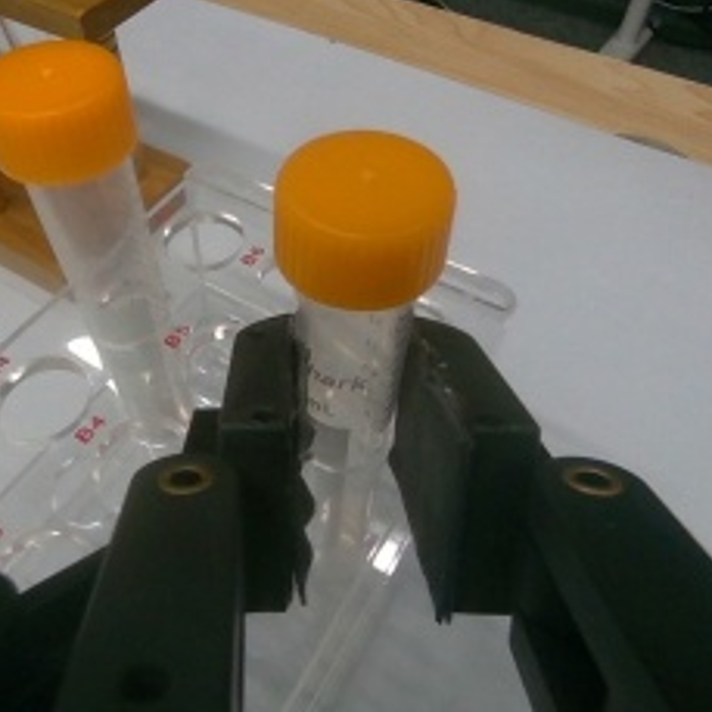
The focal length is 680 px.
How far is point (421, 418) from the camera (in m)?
0.088
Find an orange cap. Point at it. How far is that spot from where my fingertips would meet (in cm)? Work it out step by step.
Where the fingertips would meet: pixel (334, 390), depth ≈ 11.2 cm
Orange cap: pixel (362, 191), depth ≈ 6.9 cm
Ahead = object depth - fingertip depth = 6.9 - 11.2 = -4.3 cm
Right of the fingertips ≈ -0.1 cm
Down from the fingertips ≈ -2.4 cm
Straight-line distance = √(ahead² + right² + down²) = √((-4.3)² + (-0.1)² + (-2.4)²) = 4.9 cm
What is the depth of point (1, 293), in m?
0.230
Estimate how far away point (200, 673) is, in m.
0.048
